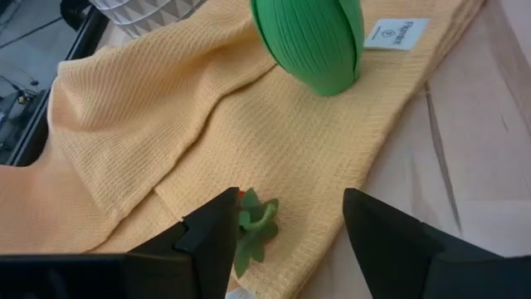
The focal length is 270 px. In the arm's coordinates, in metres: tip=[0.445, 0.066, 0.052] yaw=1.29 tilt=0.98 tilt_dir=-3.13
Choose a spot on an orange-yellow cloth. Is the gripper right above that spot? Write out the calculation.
Orange-yellow cloth: at (166, 108)
Spot straight below the gripper: (315, 224)
Offset right in the picture ≈ -0.114 m
Offset up in the picture ≈ 0.110 m
Picture right, in the arm's axes = (cos(yaw), sin(yaw)) = (cos(1.29), sin(1.29)) = (0.277, 0.961)
Picture up, in the arm's axes = (-sin(yaw), cos(yaw)) = (-0.961, 0.277)
Move = offset right * picture right + offset up * picture up = -0.114 * (0.277, 0.961) + 0.110 * (-0.961, 0.277) = (-0.137, -0.079) m
New position = tip + move = (0.445, 0.066) + (-0.137, -0.079) = (0.308, -0.013) m
Length of the move = sqrt((-0.137)^2 + (-0.079)^2) = 0.158 m
Lined up (within 0.02 m)? 0.158 >= 0.02, so no
